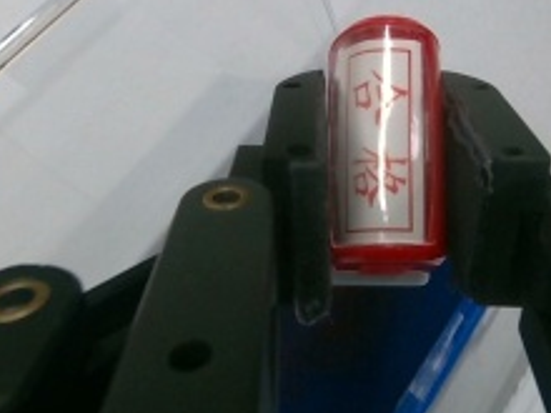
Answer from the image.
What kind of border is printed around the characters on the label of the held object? A thin red rectangle
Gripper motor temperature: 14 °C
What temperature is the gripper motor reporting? 14 °C
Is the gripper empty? No, it is holding a small object between its jaws.
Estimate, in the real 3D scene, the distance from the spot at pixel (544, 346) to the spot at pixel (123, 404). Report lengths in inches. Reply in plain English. approx 2 inches
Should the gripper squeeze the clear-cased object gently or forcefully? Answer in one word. Gently
